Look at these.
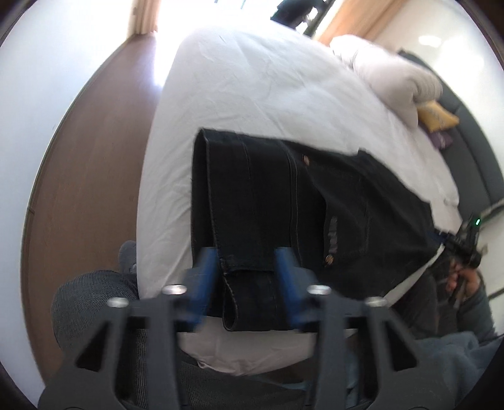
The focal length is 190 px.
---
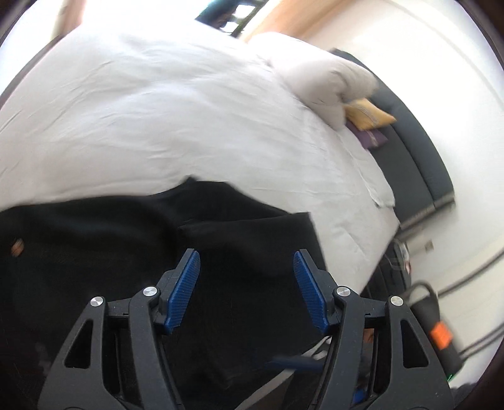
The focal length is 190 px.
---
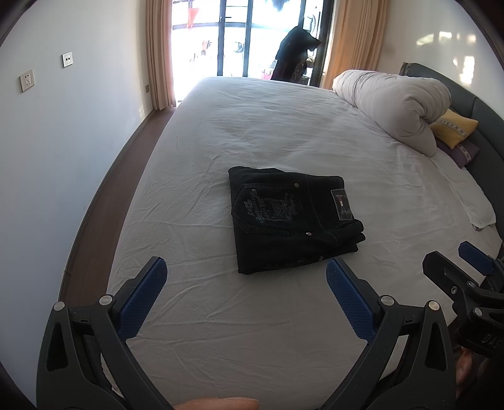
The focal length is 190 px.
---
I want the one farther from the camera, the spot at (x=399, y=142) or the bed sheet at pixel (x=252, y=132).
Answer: spot at (x=399, y=142)
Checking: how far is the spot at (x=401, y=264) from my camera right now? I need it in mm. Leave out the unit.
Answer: 301
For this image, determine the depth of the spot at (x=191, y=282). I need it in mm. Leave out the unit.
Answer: 262
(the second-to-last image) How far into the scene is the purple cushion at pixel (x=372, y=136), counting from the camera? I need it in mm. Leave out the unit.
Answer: 1271
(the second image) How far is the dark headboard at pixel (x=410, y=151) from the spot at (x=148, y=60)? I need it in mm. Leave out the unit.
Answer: 1877
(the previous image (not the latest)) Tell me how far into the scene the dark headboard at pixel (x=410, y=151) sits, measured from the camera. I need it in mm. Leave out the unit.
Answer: 1215
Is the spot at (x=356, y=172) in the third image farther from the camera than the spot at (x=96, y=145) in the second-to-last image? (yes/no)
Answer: Yes
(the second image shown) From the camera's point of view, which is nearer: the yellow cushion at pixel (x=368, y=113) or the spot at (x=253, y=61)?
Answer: spot at (x=253, y=61)
